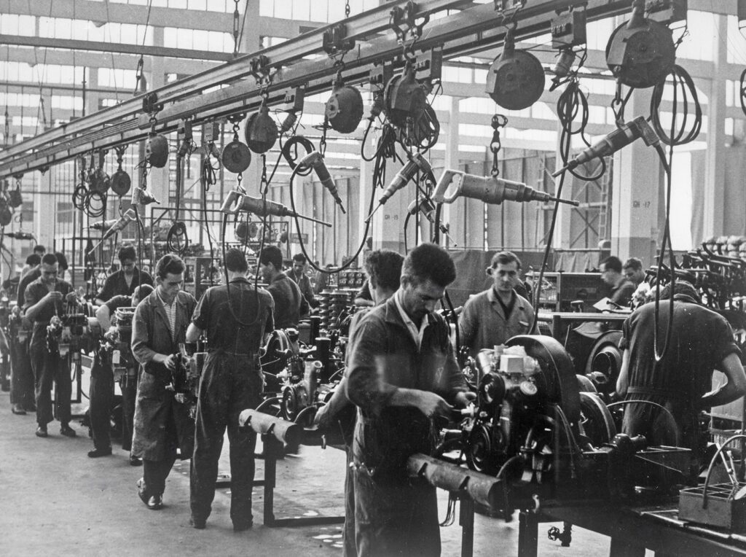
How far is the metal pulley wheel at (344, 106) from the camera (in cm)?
433.2
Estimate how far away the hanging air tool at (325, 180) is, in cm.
454.5
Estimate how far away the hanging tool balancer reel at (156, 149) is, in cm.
634.4
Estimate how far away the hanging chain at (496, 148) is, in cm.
421.9
